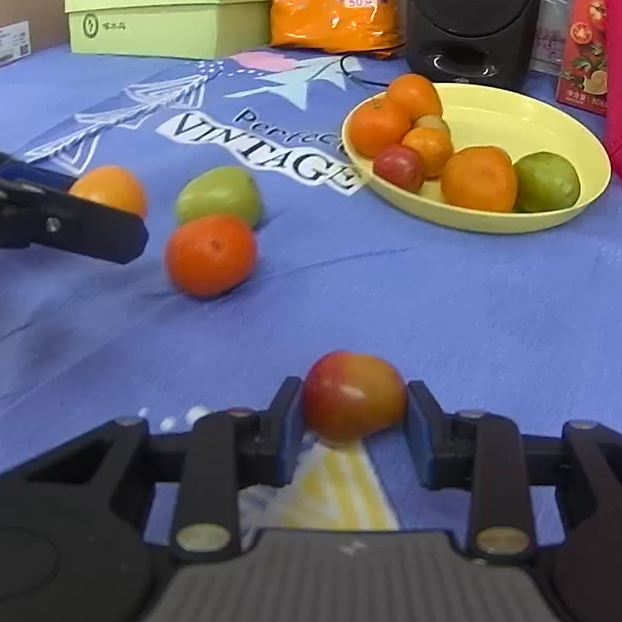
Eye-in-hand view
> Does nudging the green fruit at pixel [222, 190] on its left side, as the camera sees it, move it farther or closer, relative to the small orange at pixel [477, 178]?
closer
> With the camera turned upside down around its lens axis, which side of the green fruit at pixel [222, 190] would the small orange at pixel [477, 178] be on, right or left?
left
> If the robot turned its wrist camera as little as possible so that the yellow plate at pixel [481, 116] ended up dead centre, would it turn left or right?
right
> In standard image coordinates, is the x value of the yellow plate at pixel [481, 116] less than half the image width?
no
